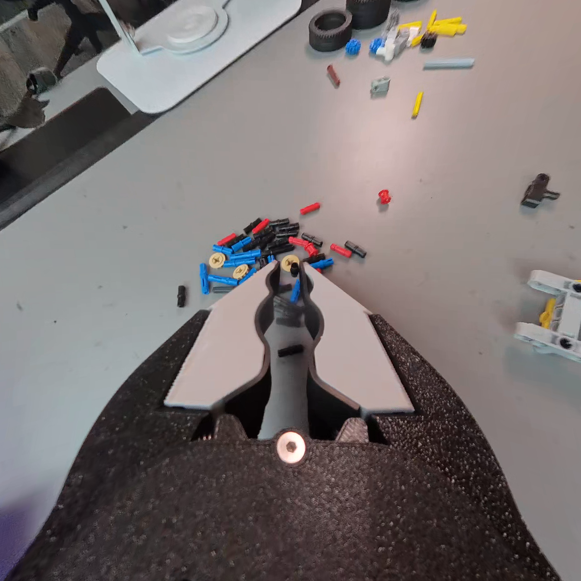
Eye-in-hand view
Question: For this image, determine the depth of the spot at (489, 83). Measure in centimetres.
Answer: 20.2 centimetres.

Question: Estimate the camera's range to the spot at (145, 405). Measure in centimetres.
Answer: The spot at (145, 405) sits about 6.3 centimetres away.

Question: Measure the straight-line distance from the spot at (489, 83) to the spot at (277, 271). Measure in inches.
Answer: They're about 9.7 inches apart.

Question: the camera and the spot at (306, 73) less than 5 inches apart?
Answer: nope

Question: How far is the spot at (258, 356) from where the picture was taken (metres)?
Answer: I'd say 0.077 metres.

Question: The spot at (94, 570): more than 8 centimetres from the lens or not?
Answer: nope

